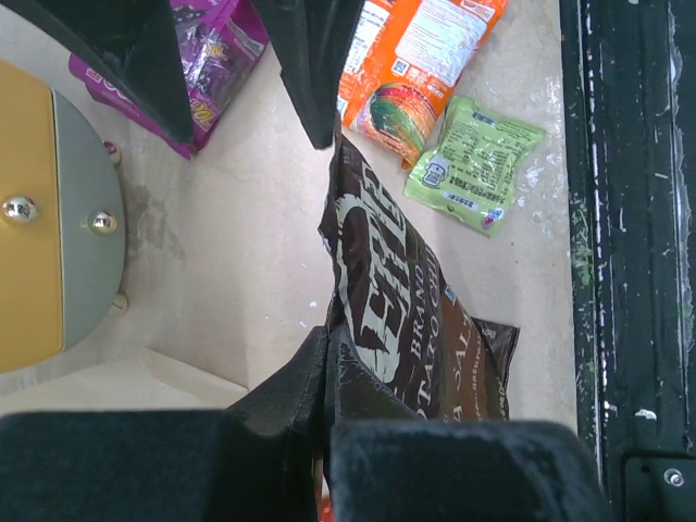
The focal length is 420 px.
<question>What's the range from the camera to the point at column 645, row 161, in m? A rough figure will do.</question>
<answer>It's about 0.35 m away.</answer>
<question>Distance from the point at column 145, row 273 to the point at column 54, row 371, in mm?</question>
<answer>The distance is about 153 mm.</answer>
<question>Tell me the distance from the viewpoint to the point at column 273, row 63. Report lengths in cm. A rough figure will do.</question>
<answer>It's roughly 41 cm from the lens.</answer>
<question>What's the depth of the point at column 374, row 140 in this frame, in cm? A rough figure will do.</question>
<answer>Roughly 38 cm from the viewpoint.</answer>
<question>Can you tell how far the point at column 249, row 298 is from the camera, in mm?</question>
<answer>Estimated at 414 mm.</answer>
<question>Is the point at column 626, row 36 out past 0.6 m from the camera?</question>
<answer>No.</answer>
